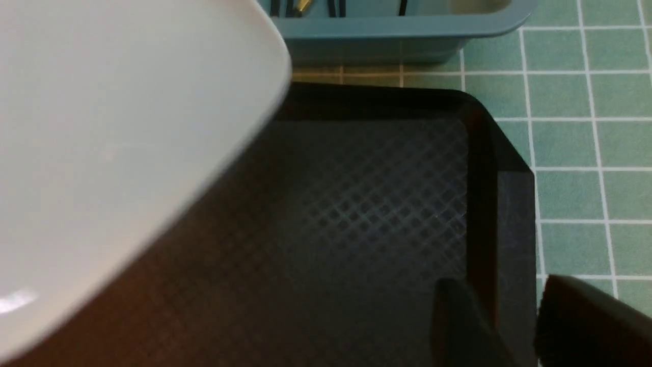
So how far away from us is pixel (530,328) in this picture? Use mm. 293 mm
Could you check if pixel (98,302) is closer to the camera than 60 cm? Yes
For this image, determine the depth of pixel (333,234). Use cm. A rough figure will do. 34 cm
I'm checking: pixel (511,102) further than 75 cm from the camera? No
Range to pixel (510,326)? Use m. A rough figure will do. 0.29 m
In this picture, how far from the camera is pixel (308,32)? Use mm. 283 mm
